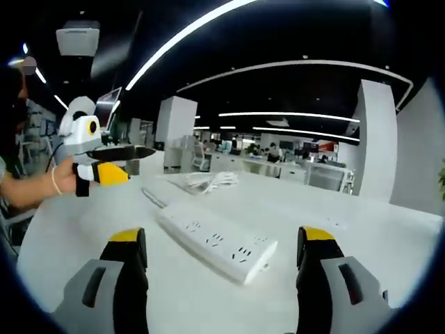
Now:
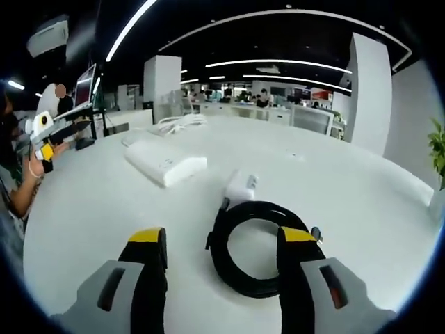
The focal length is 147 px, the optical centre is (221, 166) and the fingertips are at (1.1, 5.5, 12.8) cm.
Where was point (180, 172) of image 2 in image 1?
[258, 266]
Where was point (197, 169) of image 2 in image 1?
[269, 255]
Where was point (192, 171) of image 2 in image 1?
[266, 260]
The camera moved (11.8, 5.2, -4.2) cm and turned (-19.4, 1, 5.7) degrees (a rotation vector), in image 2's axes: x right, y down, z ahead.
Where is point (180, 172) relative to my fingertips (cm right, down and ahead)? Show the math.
Match in image 1: (258, 266)
Lens distortion: too large to triangulate
Estimated depth ≈ 22.2 cm
Right of the camera ≈ -6.4 cm
Down from the camera ≈ 1.1 cm
From the fingertips = (right, down, depth) - fingertips = (-6.4, 1.1, 22.2) - (1.1, 5.5, 12.8) = (-7.5, -4.4, 9.4) cm
Is that point where the fingertips would close? no
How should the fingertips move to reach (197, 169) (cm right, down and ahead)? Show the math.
Match in image 1: (269, 255)
Lens distortion: too large to triangulate
Estimated depth ≈ 25.3 cm
Right of the camera = (x - centre x) · depth / focal length = (197 - 221) · 25.3 / 147 = -4.1 cm
Down from the camera = (y - centre y) · depth / focal length = (169 - 166) · 25.3 / 147 = 0.5 cm
From the fingertips = (right, down, depth) - fingertips = (-4.1, 0.5, 25.3) - (1.1, 5.5, 12.8) = (-5.2, -5.0, 12.5) cm
Is that point where the fingertips would close? no
